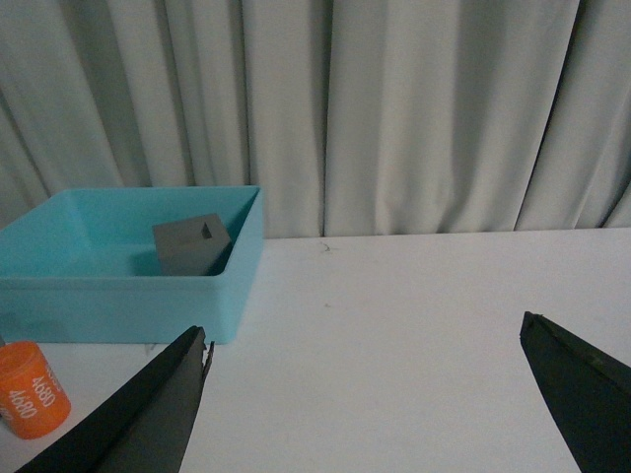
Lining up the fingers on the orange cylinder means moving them 25.5 cm to the left and 22.1 cm down.
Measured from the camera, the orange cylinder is 34.0 cm away.
